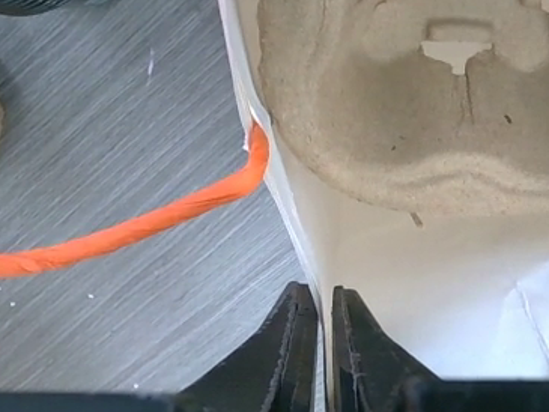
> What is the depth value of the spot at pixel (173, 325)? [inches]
16.5 inches
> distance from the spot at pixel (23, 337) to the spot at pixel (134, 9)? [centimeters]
23.9 centimeters
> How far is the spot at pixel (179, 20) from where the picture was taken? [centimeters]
37.2 centimeters
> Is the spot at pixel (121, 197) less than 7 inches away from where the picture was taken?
No
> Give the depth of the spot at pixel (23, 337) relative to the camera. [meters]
0.432 meters
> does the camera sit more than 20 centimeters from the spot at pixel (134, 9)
Yes
